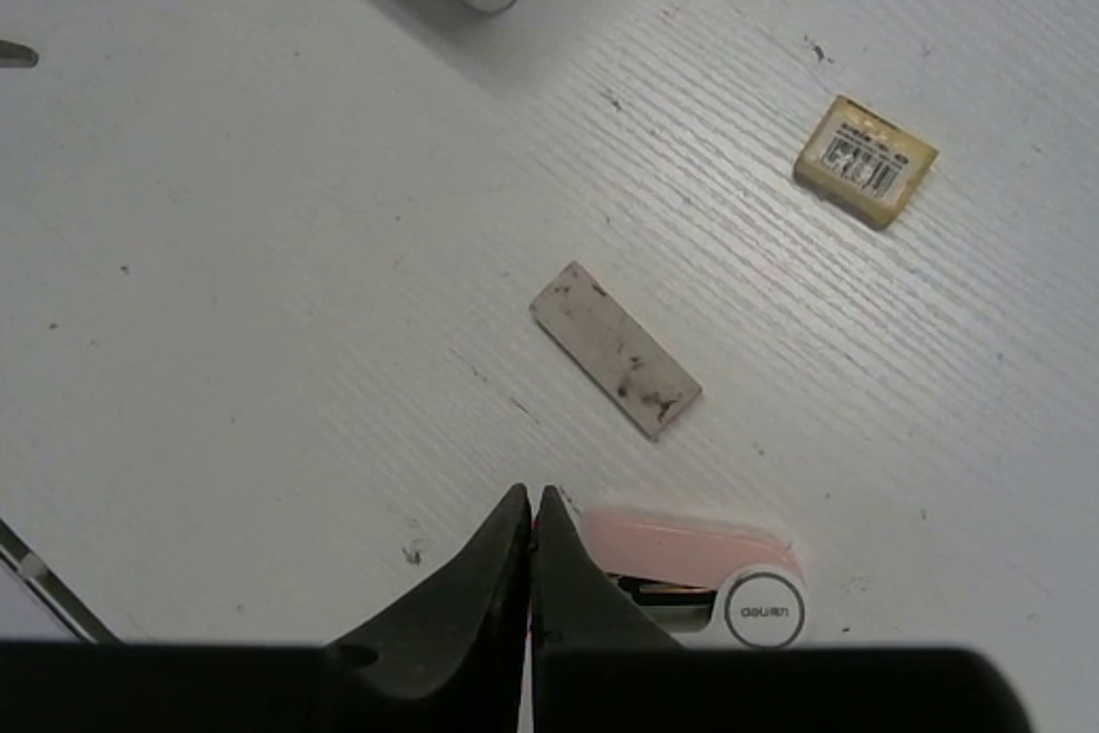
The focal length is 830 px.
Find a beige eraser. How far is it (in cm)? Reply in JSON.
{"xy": [856, 162], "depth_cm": 22.8}
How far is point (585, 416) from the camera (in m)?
0.255
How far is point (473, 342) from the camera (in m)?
0.262
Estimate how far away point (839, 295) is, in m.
0.241
